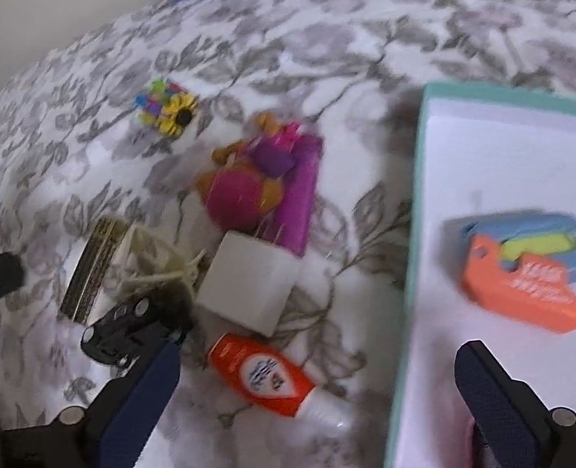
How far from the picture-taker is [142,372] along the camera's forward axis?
86 mm

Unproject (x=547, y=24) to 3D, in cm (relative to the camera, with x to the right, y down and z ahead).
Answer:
(23.1, -19.4, 21.6)

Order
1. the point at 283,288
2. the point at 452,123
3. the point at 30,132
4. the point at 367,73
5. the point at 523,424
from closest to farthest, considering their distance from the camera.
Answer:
the point at 523,424 < the point at 283,288 < the point at 452,123 < the point at 367,73 < the point at 30,132

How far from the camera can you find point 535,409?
0.062 meters

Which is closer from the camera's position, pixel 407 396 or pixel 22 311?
pixel 407 396

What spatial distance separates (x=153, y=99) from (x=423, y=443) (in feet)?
0.919

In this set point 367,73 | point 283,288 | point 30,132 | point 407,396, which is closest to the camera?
point 407,396

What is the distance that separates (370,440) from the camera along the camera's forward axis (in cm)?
14.5

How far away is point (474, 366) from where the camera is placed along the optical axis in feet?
0.300

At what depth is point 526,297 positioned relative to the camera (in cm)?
12.9

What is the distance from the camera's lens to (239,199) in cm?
18.4

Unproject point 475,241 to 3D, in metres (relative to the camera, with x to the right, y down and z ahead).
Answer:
(0.086, 0.003, 0.147)

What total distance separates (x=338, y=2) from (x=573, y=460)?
363 mm

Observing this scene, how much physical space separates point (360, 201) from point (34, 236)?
0.959 ft

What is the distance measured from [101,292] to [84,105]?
246 millimetres

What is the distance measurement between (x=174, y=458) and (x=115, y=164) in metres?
0.230

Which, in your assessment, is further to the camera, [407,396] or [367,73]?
[367,73]

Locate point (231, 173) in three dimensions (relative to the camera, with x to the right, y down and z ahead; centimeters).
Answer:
(-3.0, -3.3, 18.8)

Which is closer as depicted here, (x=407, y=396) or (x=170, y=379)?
(x=170, y=379)

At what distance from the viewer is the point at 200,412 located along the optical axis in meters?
0.173

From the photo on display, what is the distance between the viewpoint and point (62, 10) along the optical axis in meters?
0.438

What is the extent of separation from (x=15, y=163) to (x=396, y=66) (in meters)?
0.449

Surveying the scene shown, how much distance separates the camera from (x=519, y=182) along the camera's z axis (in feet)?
0.562
